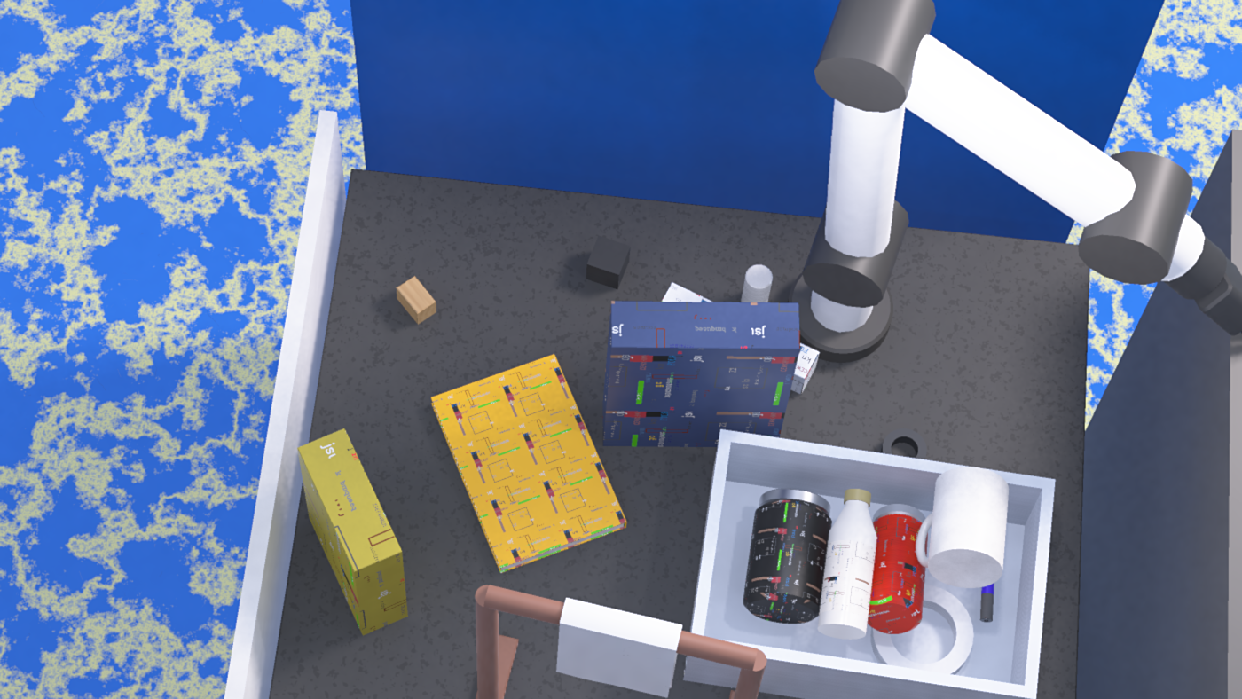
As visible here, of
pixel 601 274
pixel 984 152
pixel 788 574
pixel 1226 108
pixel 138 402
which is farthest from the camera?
pixel 1226 108

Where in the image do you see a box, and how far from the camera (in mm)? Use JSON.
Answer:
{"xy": [697, 371], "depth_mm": 3103}

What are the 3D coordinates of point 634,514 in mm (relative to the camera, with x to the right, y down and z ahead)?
(16, 191, 3265)

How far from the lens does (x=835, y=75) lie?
2796 mm

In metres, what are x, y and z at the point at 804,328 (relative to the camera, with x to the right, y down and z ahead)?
(0.216, -0.025, 3.333)

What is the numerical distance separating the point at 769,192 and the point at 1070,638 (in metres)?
0.76

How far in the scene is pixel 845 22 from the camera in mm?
2785

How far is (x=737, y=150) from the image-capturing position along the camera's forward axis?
3.56m

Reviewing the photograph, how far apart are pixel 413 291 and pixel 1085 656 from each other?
1078 millimetres

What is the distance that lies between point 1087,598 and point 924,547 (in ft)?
2.24

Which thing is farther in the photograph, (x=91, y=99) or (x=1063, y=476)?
(x=91, y=99)

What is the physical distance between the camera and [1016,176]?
2.86 m

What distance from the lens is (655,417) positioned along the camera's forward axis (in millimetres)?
3220

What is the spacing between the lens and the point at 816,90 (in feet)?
11.19

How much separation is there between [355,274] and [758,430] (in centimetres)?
52.4

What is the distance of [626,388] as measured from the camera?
314.6cm

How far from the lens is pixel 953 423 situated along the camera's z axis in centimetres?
332.8

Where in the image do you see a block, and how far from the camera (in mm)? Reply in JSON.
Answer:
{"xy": [608, 262], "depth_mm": 3352}

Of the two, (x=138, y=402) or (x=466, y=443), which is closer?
(x=466, y=443)
